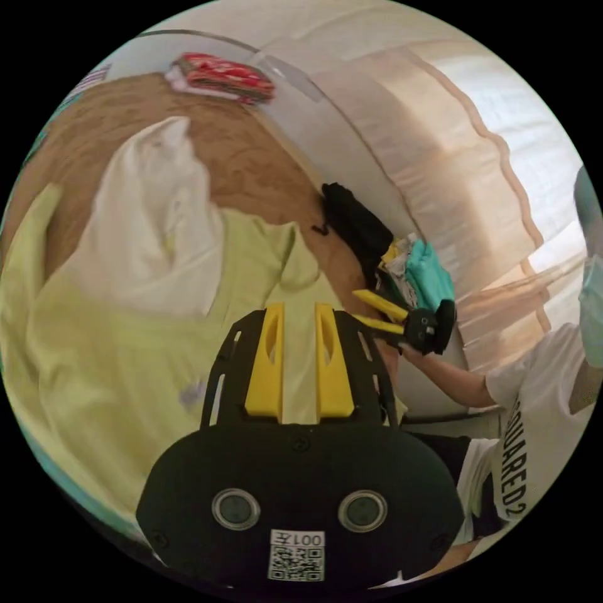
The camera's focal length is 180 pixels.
Prompt: What's the camera's distance to point (189, 309), in cm? Roughly is fine. Tell me briefly.
Response: Roughly 24cm from the viewpoint.

Prompt: Please determine how far apart point (321, 228) and point (350, 152) are. Report lengths in cm. Roughly is fine. Tell me briefly.
Response: About 53cm, straight-line.

Prompt: What's the z-distance of point (396, 158) from the camera, in cm? Roughly is fine. Tell me briefly.
Response: 63cm.

